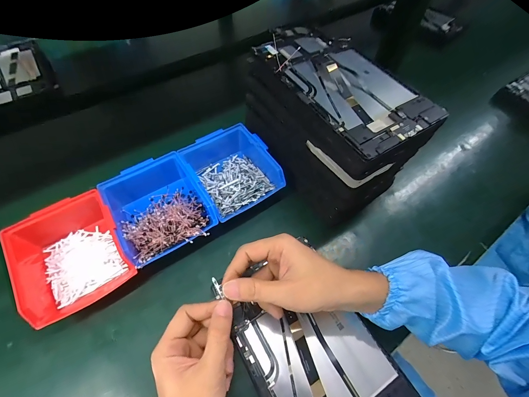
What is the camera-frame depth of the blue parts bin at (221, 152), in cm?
42.3
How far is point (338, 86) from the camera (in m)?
0.34
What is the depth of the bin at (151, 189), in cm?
38.6
